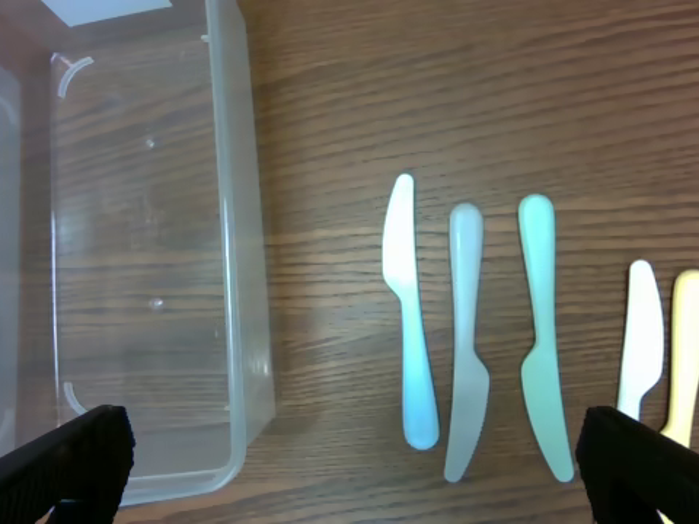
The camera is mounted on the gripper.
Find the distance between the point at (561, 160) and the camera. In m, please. 0.307 m
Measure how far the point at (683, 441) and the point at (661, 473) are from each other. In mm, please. 265 mm
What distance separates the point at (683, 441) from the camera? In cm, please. 27.6 cm
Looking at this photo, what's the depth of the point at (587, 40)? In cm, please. 31.4 cm
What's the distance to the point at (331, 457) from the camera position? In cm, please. 30.6 cm
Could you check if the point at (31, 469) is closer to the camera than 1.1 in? no
